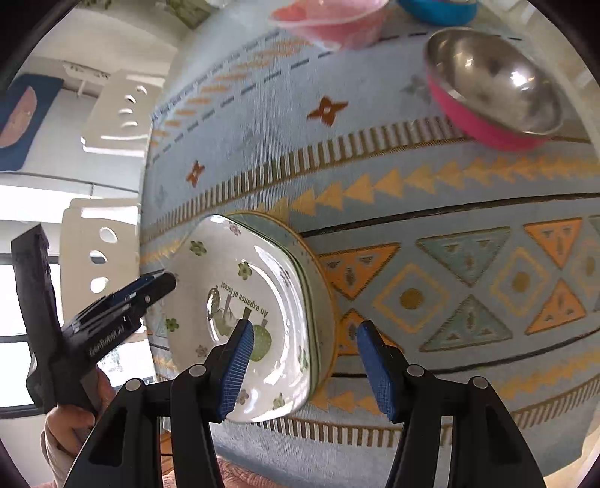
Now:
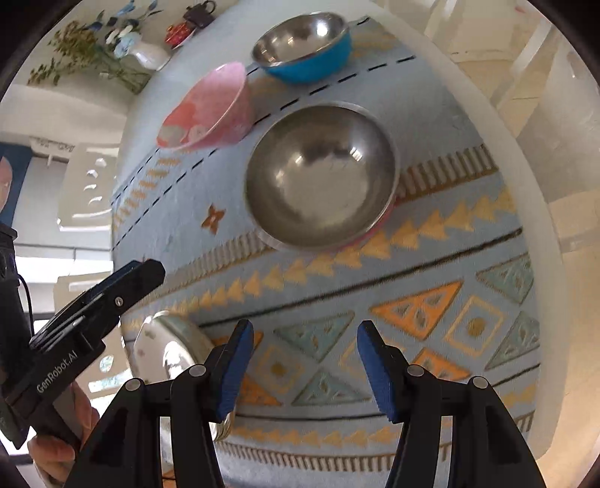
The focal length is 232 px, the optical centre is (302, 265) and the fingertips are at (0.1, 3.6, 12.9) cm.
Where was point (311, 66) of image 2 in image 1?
[447, 8]
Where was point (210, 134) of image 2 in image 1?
[344, 24]
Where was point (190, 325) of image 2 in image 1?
[284, 230]
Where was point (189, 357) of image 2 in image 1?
[282, 267]
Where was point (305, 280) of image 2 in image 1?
[460, 185]
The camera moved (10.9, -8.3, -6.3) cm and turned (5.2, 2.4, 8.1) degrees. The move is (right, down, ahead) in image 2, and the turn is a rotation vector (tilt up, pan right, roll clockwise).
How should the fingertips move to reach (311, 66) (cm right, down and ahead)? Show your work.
Same point in image 1: (447, 8)
Lens distortion: too large to triangulate
Depth by eye ≈ 17.4 cm
Right of the camera ≈ 0.9 cm
Down from the camera ≈ -20.7 cm
Offset = (right, down, depth) - fingertips = (0.9, -20.7, 17.4) - (0.1, 3.6, 12.9) = (0.8, -24.3, 4.5) cm
If I closed now, would that point be between the fingertips? no
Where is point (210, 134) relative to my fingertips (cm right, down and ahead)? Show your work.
Same point in image 1: (344, 24)
Lens distortion: too large to triangulate
Depth by eye ≈ 20.7 cm
Right of the camera ≈ -10.0 cm
Down from the camera ≈ -14.2 cm
Offset = (right, down, depth) - fingertips = (-10.0, -14.2, 20.7) - (0.1, 3.6, 12.9) = (-10.1, -17.8, 7.8) cm
If I closed now, would that point be between the fingertips? no
